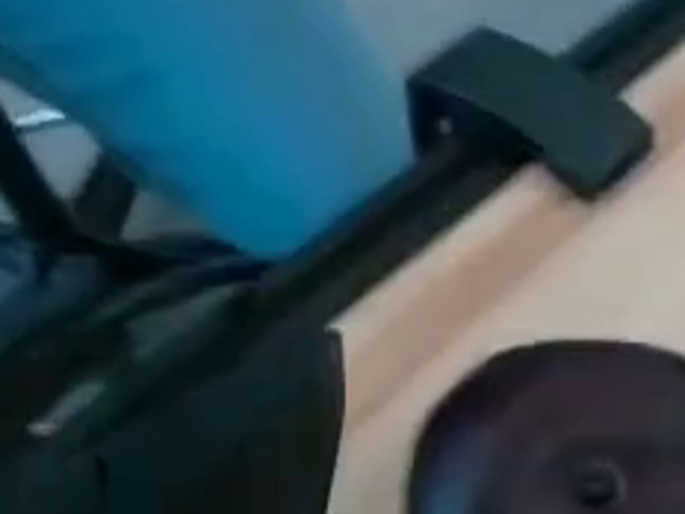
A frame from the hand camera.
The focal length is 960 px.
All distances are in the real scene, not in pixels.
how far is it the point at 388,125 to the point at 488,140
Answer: 4.7 cm
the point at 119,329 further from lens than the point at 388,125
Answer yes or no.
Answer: No
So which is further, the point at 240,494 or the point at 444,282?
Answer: The point at 444,282
